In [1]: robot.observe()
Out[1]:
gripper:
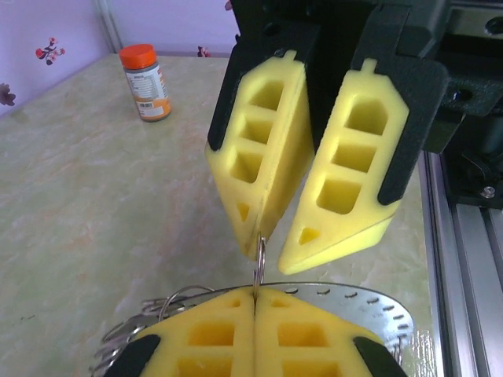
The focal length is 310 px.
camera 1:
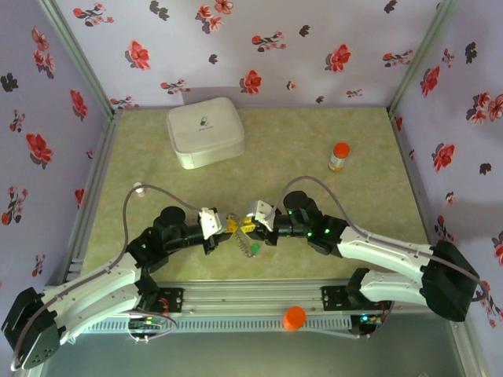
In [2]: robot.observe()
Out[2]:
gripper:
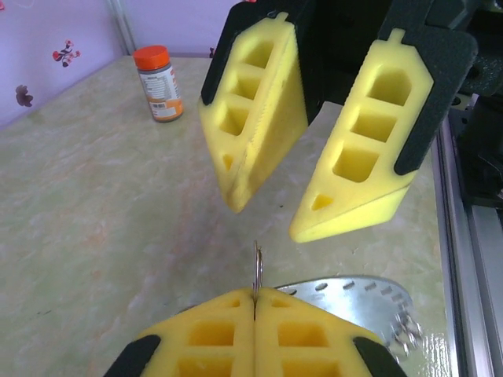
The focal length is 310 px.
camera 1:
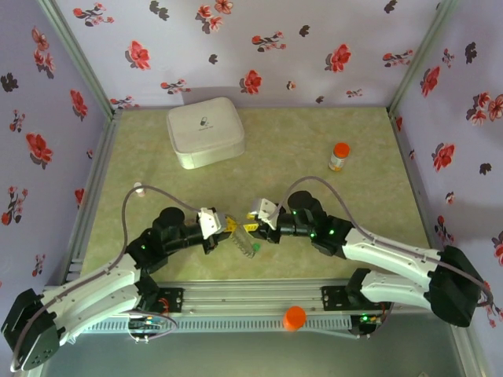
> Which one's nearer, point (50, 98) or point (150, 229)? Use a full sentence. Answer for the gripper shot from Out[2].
In the comparison between point (50, 98) and point (150, 229), the closer to the camera is point (150, 229).
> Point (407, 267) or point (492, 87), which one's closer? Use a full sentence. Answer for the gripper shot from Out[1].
Of point (492, 87) and point (407, 267), nearest the camera position is point (492, 87).
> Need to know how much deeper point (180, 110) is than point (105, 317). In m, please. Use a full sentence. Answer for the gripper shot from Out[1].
How much farther point (180, 110) is than point (105, 317) from the camera: 0.267m.
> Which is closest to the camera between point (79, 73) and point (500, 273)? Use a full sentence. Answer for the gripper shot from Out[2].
The nearer to the camera, of point (79, 73) and point (500, 273), is point (500, 273).
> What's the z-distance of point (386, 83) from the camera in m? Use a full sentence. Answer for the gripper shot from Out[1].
Along the camera's viewing axis, point (386, 83) is 0.086m out.
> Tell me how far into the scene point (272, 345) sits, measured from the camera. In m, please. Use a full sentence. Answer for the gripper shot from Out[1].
In camera coordinates, point (272, 345) has a depth of 0.061m.
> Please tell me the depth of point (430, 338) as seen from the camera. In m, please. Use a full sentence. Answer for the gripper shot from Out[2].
Point (430, 338) appears at a camera distance of 0.232m.
